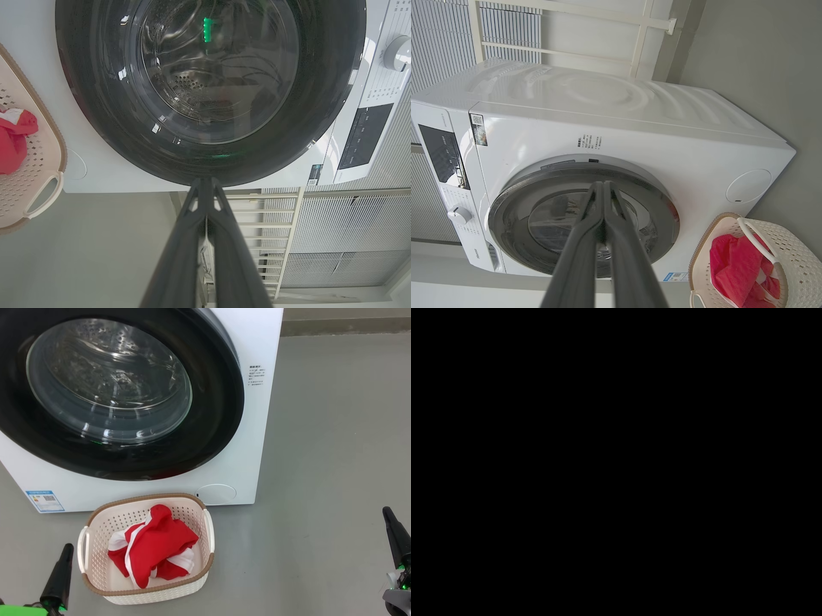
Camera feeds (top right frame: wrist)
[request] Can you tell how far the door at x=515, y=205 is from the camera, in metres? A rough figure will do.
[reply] 0.47 metres
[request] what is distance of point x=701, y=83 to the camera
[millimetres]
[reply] 943 millimetres
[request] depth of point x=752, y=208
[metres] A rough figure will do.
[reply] 0.61 metres
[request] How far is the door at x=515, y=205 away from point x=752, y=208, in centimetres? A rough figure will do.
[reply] 62 centimetres
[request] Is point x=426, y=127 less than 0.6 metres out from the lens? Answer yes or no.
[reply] Yes
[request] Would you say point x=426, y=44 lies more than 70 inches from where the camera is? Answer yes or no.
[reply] No
